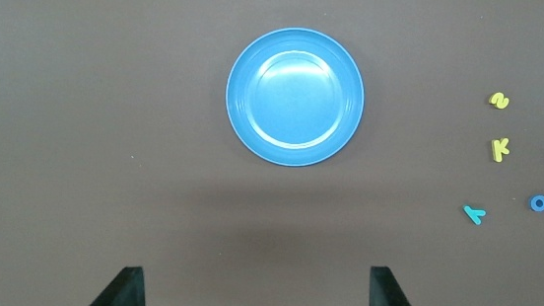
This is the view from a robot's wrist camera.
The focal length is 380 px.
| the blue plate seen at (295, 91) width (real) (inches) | 7.7 |
